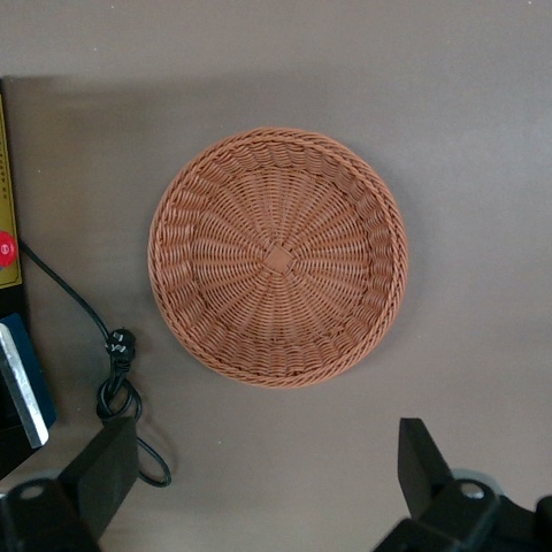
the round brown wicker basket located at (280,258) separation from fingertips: 38.5 centimetres
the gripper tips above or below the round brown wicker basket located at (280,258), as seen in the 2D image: below
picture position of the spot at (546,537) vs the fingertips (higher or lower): lower
